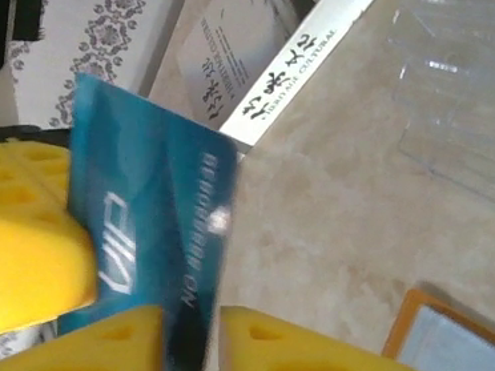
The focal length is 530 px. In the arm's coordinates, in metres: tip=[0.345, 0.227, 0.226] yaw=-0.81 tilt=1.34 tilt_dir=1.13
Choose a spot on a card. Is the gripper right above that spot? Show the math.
Card: at (151, 210)
Where the gripper would land: (192, 333)
Error right in the image ≈ 0.004 m
Error up in the image ≈ 0.020 m
Image right, in the arm's axes = (cos(yaw), sin(yaw)) = (cos(-0.81), sin(-0.81)) = (0.689, -0.724)
Image up, in the arm's axes = (-sin(yaw), cos(yaw)) = (0.724, 0.689)
Move = error right × image right + error up × image up = 0.004 × (0.689, -0.724) + 0.020 × (0.724, 0.689) = (0.017, 0.011) m
Target = tip + move = (0.345, 0.227) + (0.017, 0.011) = (0.362, 0.238) m
Length of the move = √(0.017² + 0.011²) = 0.02025 m
Lined up (within 0.02 m)? 0.02025 ≥ 0.02, so no
